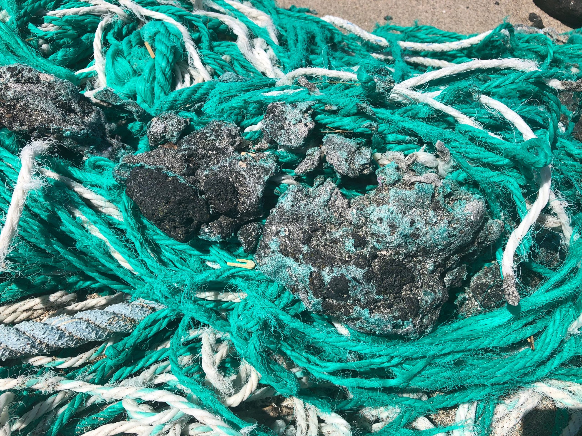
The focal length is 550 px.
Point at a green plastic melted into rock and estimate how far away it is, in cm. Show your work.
Location: (376, 247)
Edge pixels: (257, 260), (498, 235)
Apparent size = sqrt((498 - 257)^2 + (260 - 235)^2) = 242 px
Real size: about 16.0 cm
Depth = focal length * real size / apparent size = 550 * 16.0 / 242 = 36.4 cm
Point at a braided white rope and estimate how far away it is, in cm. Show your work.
Location: (531, 212)
Edge pixels: (515, 112), (517, 303)
Apparent size = sqrt((517 - 515)^2 + (303 - 112)^2) = 191 px
Real size: about 12.5 cm
Depth = focal length * real size / apparent size = 550 * 12.5 / 191 = 36.0 cm
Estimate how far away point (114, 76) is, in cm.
42.9
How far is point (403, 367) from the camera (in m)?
0.37
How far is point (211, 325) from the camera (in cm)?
37.7
